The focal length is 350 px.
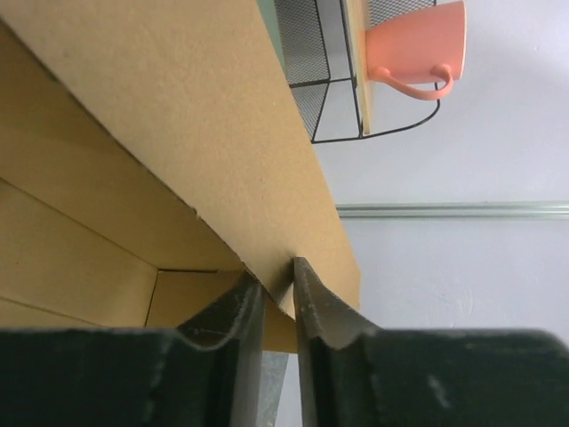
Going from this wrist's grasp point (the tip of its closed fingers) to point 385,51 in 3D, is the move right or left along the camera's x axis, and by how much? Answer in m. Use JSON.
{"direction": "right", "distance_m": 0.119}

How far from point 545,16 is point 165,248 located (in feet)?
1.878

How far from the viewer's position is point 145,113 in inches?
2.81

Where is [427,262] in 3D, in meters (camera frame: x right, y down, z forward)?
(0.302, 0.101, 0.727)

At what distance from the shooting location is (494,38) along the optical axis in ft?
1.646

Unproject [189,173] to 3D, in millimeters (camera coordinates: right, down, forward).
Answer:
(-23, -10, 84)

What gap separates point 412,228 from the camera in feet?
2.593

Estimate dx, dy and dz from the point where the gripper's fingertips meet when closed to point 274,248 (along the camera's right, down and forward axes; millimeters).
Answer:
(-1, -8, -24)

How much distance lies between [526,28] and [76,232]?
23.93 inches

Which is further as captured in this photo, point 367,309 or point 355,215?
point 355,215

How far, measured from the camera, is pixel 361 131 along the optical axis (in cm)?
42.3

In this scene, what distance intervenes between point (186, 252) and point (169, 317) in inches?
3.02

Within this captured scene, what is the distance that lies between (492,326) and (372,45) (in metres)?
0.527

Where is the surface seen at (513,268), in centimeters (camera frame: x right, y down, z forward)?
(44.9, 10.5, 67.2)

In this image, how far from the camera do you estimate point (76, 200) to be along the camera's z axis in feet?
0.655

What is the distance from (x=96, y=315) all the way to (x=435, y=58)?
0.406 metres

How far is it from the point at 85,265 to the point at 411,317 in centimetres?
59.4

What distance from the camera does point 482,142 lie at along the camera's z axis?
25.20 inches

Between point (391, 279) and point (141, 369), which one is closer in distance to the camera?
point (141, 369)

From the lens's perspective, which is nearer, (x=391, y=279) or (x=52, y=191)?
(x=52, y=191)

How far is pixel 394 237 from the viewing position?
0.790 m

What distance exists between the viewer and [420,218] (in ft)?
2.628

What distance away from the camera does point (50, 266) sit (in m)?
0.220

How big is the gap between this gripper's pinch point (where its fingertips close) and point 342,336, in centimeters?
8.2

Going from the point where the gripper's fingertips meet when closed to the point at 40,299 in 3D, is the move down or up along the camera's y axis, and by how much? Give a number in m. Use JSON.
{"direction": "down", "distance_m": 0.032}

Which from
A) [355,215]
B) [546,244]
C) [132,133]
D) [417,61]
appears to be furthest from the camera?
[355,215]

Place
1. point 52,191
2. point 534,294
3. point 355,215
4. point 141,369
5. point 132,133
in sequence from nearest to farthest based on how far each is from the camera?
1. point 141,369
2. point 132,133
3. point 52,191
4. point 534,294
5. point 355,215
